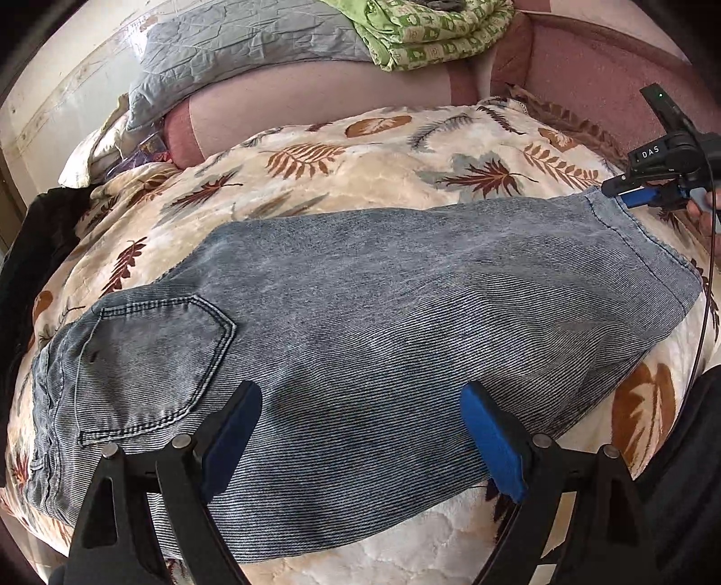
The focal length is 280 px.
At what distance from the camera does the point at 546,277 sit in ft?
0.488

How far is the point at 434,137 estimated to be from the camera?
1.133 ft

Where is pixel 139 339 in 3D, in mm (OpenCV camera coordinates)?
(-151, 21, 146)

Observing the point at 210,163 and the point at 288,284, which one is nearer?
the point at 288,284

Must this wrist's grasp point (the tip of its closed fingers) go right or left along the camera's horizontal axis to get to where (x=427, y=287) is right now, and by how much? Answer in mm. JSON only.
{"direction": "right", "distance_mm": 38}

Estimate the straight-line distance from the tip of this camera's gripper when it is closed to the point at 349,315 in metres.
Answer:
0.039

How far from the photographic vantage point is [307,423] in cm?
11.2

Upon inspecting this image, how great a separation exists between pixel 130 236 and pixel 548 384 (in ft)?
1.684

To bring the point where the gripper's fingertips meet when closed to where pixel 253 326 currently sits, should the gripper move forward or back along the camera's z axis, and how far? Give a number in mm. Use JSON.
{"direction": "forward", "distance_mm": 26}

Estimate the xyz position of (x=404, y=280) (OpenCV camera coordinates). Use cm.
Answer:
(2.7, -1.8, 16.4)

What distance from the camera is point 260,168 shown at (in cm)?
35.2

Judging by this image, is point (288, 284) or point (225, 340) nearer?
point (225, 340)

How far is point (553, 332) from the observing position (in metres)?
0.123

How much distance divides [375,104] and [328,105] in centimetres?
10.7

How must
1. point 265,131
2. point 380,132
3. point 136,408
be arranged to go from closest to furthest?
point 136,408, point 380,132, point 265,131

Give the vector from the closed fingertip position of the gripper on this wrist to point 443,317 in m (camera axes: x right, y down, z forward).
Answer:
(0.042, -0.031, 0.005)

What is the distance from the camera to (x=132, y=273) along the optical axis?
244 millimetres

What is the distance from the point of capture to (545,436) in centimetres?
6.7

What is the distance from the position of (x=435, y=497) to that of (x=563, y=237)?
0.669 ft

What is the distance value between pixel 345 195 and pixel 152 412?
252 mm

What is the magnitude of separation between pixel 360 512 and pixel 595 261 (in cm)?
22.7

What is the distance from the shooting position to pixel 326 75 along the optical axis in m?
0.446

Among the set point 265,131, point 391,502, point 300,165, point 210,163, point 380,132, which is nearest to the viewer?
point 391,502

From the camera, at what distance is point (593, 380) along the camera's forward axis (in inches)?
4.41

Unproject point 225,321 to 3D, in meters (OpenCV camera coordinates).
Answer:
(-0.084, 0.007, 0.159)

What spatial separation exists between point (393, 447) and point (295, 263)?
0.456 feet
